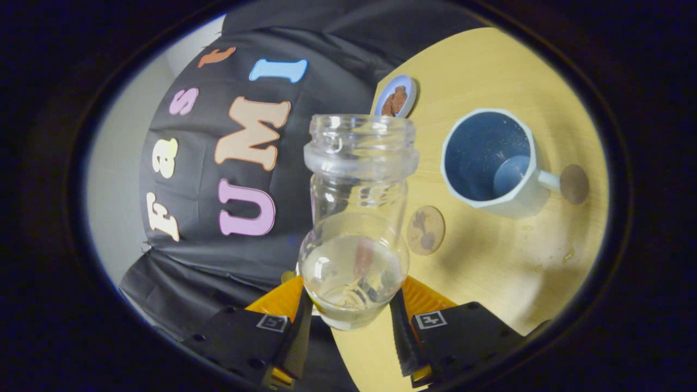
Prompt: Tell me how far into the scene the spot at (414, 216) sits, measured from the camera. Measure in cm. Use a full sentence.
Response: The camera sees the spot at (414, 216) at a depth of 31.4 centimetres.

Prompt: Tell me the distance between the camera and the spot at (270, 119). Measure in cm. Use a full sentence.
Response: From the lens, the spot at (270, 119) is about 63.0 centimetres away.

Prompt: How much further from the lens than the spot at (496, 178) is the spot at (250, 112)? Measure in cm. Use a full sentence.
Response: With the spot at (496, 178) set to zero depth, the spot at (250, 112) sits at 44.6 centimetres.

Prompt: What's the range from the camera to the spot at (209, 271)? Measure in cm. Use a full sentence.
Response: The camera's distance to the spot at (209, 271) comes out to 71.0 centimetres.

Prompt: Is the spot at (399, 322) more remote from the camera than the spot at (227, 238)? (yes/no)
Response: No

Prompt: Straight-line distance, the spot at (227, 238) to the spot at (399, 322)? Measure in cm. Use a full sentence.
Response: The estimated distance from the spot at (399, 322) to the spot at (227, 238) is 94.5 centimetres.

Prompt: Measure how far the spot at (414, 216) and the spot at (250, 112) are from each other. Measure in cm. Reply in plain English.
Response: Straight-line distance, the spot at (414, 216) to the spot at (250, 112): 79.8 centimetres.

